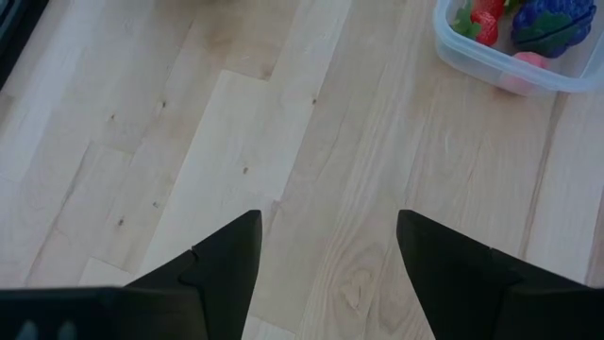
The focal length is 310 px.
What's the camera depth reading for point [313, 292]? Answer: Roughly 9.4 inches.
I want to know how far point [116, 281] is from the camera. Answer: Roughly 10.0 inches.
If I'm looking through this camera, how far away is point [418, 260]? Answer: Roughly 3.5 inches.
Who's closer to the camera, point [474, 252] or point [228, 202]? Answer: Point [474, 252].
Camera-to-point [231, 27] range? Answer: Roughly 11.3 inches.
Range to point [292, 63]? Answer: Roughly 10.8 inches.
